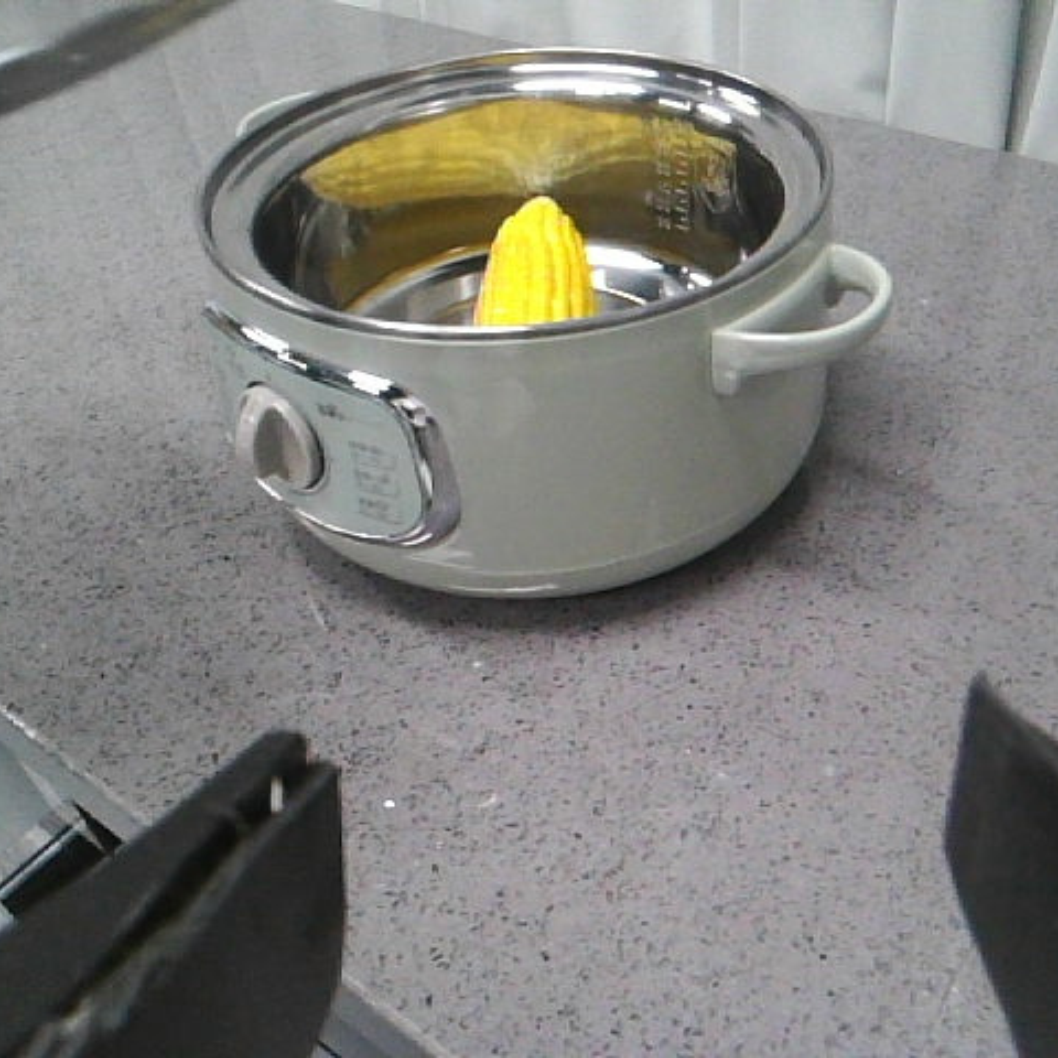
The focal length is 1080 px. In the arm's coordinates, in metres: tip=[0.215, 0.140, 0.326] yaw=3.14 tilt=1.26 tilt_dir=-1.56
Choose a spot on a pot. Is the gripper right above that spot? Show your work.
Pot: at (567, 457)
Spot straight below the gripper: below the picture
Error right in the picture ≈ -0.026 m
Error up in the picture ≈ 0.218 m
Picture right, in the arm's axes = (cos(yaw), sin(yaw)) = (cos(3.14), sin(3.14)) = (-1.000, 0.002)
Picture up, in the arm's axes = (-sin(yaw), cos(yaw)) = (-0.002, -1.000)
Move = error right × picture right + error up × picture up = -0.026 × (-1.000, 0.002) + 0.218 × (-0.002, -1.000) = (0.026, -0.218) m
Target = tip + move = (0.215, 0.140) + (0.026, -0.218) = (0.241, -0.078) m
Length of the move = √(0.026² + (-0.218)²) = 0.220 m
Lined up (within 0.02 m)? 0.220 ≥ 0.02, so no
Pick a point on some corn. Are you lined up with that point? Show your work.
Corn: at (538, 270)
Spot straight below the gripper: below the picture
Error right in the picture ≈ -0.041 m
Error up in the picture ≈ 0.330 m
Picture right, in the arm's axes = (cos(yaw), sin(yaw)) = (cos(3.14), sin(3.14)) = (-1.000, 0.002)
Picture up, in the arm's axes = (-sin(yaw), cos(yaw)) = (-0.002, -1.000)
Move = error right × picture right + error up × picture up = -0.041 × (-1.000, 0.002) + 0.330 × (-0.002, -1.000) = (0.040, -0.330) m
Target = tip + move = (0.215, 0.140) + (0.040, -0.330) = (0.255, -0.190) m
Length of the move = √(0.040² + (-0.330)²) = 0.332 m
Lined up (within 0.02 m)? 0.332 ≥ 0.02, so no
